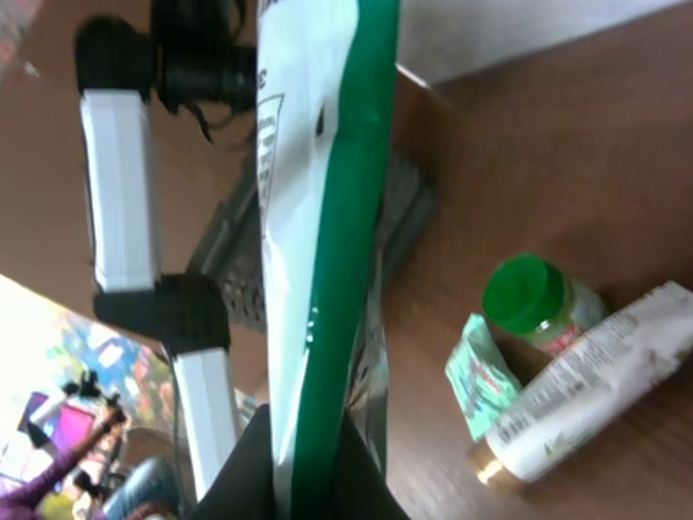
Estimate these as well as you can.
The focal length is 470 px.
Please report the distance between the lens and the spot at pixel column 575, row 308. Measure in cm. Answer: Roughly 39.3cm.
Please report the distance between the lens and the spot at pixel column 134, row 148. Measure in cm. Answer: Roughly 40.3cm.
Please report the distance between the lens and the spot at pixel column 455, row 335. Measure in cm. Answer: Roughly 57.7cm.
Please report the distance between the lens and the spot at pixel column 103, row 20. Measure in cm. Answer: Roughly 37.7cm.
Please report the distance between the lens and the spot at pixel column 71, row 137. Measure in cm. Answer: Roughly 96.5cm.
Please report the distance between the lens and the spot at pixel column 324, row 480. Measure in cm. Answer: Roughly 6.9cm.
